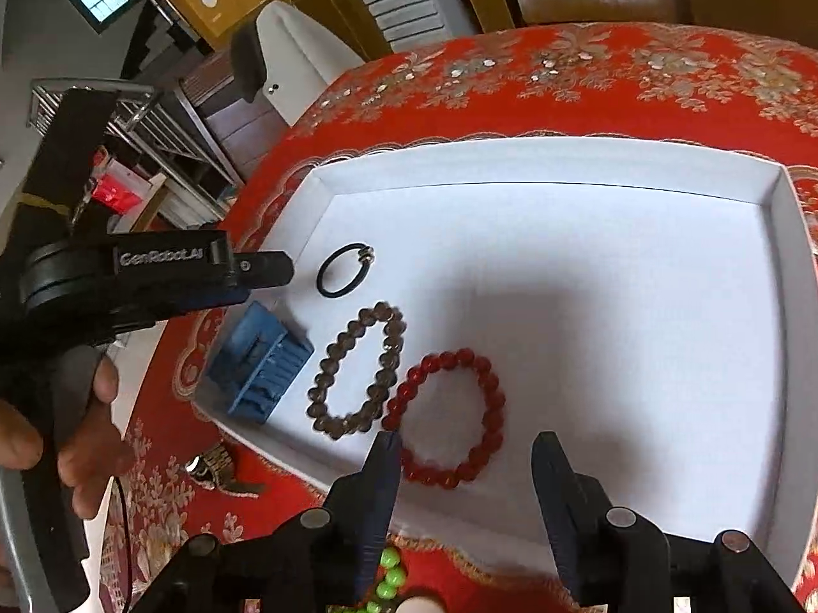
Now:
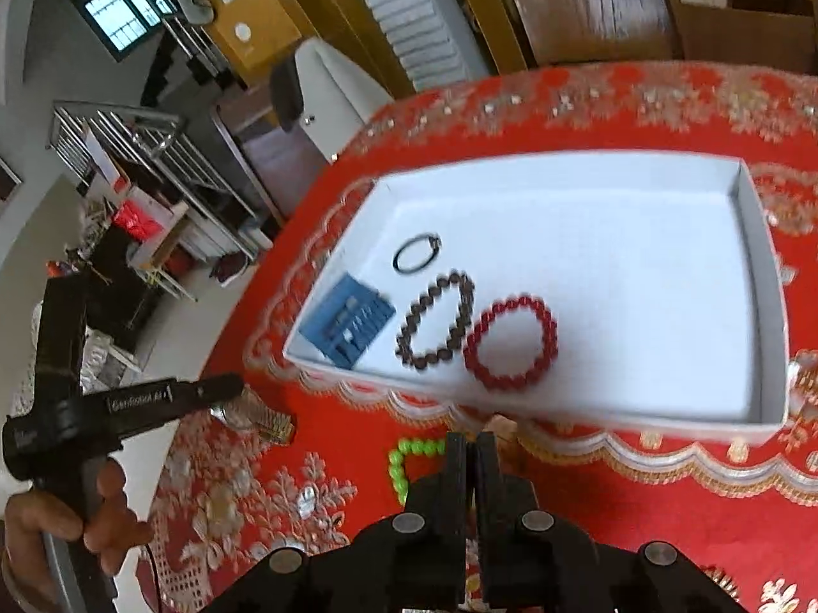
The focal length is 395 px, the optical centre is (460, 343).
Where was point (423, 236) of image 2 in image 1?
[353, 246]
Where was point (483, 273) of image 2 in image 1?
[419, 305]
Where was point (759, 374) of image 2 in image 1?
[775, 486]
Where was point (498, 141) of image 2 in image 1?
[460, 115]
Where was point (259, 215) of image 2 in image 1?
[236, 184]
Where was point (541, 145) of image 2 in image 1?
[512, 121]
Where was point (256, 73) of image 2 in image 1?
[222, 40]
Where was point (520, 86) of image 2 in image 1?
[495, 47]
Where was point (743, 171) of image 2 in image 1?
[783, 174]
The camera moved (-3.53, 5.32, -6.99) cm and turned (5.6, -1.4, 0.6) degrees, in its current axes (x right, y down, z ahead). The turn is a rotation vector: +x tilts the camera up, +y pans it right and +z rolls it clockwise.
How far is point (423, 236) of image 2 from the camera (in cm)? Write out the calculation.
Same point in image 1: (353, 246)
Lens distortion: small
With the camera's turn undone = (353, 246) rotated by (-5.6, 1.4, -0.6) degrees = (364, 288)
Shift in x = 364 − 423 = -59 px
Pixels from centre = 364 − 460 = -96 px
Depth = (focal length × move right − pixels from centre × move ahead) ÷ shift = (395 × (-3.53) − (-96) × (-6.99)) ÷ (-59) = (-1394.35 − 671.04) ÷ (-59) = -2065.39 ÷ (-59) = 35.0 cm
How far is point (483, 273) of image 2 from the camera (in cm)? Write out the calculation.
Same point in image 1: (419, 305)
Lens distortion: small
With the camera's turn undone = (419, 305) rotated by (-5.6, 1.4, -0.6) degrees = (429, 344)
Shift in y = 344 − 273 = 71 px
Pixels from centre = 344 − 343 = 1 px
Depth = (focal length × move down − pixels from centre × move ahead) ÷ shift = (395 × 5.32 − 1 × (-6.99)) ÷ 71 = (2101.4 − (-6.99)) ÷ 71 = 2108.39 ÷ 71 = 29.7 cm
